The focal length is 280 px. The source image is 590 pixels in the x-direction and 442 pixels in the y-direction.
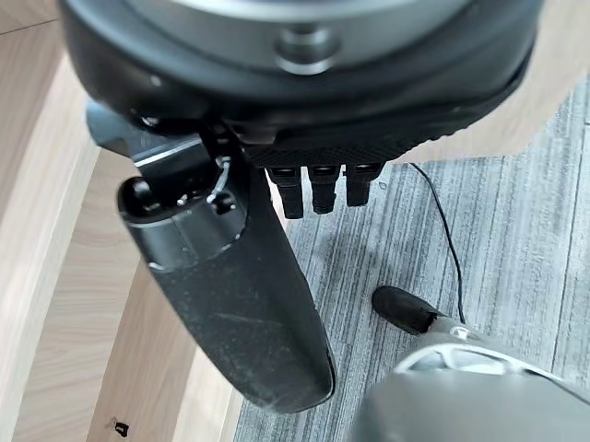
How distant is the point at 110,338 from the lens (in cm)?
63.2

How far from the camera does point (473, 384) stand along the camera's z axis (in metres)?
0.141

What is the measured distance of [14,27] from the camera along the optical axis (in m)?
0.301

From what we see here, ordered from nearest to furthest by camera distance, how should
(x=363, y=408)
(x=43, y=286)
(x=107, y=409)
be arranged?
(x=363, y=408)
(x=43, y=286)
(x=107, y=409)

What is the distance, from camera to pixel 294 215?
0.168 metres

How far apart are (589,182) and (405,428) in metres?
0.608

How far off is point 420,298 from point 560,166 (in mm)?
338

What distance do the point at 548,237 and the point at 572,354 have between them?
19.2 cm

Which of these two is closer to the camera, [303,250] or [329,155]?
[329,155]

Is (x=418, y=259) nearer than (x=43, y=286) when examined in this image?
No

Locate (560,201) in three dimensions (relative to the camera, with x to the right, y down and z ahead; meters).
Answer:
(0.464, -0.051, 0.484)

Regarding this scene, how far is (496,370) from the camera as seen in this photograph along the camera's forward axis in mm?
158

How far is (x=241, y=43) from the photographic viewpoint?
0.142 feet

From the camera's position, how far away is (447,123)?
6.1 centimetres

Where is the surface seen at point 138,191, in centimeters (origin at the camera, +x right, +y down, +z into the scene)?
(-3.6, -0.9, 6.7)

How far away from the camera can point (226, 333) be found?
7.4cm

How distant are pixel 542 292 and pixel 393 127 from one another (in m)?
0.586

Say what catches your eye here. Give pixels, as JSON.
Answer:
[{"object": "cabinet door", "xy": [55, 277]}]
